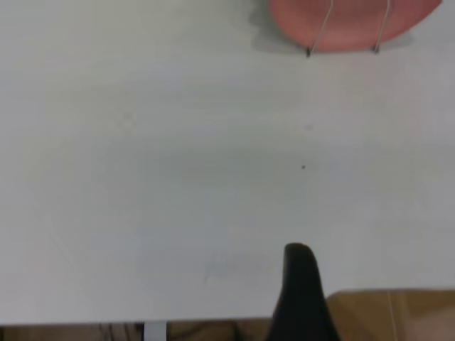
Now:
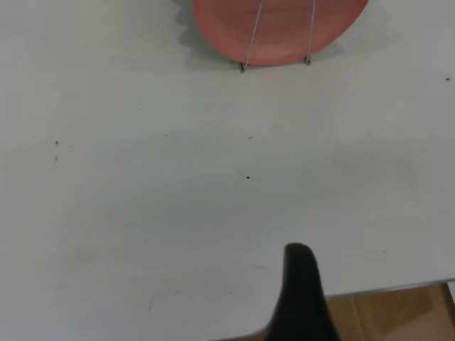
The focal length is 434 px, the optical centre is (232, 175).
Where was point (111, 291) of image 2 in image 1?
[170, 259]
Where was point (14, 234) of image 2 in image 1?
[86, 198]
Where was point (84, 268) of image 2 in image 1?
[147, 235]
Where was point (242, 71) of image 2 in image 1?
[308, 56]
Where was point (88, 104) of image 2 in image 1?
[157, 78]
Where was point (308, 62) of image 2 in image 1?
[376, 51]
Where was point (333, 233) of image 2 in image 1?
[383, 228]
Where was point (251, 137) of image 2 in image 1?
[311, 124]
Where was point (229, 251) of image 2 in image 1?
[280, 235]
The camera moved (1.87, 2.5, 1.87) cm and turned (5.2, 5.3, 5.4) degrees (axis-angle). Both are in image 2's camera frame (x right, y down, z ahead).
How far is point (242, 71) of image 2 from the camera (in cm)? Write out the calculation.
Same point in image 1: (308, 56)
Lens distortion: small
With the camera's turn undone = (308, 56) rotated by (-5.2, -5.3, -5.4) degrees = (257, 94)
Disparity in y = 94 - 71 = 23 px
Pixels from centre = 94 - 175 = -81 px
Depth = (focal length * move down - pixels from centre * move ahead) / disparity = (434 * 2.5 - (-81) * 1.87) / 23 = (1085 - (-151.47)) / 23 = 1236.47 / 23 = 53.8 cm
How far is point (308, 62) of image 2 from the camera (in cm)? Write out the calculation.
Same point in image 1: (376, 51)
Lens distortion: small
With the camera's turn undone = (376, 51) rotated by (-5.2, -5.3, -5.4) degrees = (320, 85)
Disparity in y = 85 - 62 = 23 px
Pixels from centre = 85 - 175 = -90 px
Depth = (focal length * move down - pixels from centre * move ahead) / disparity = (434 * 2.5 - (-90) * 1.87) / 23 = (1085 - (-168.3)) / 23 = 1253.3 / 23 = 54.5 cm
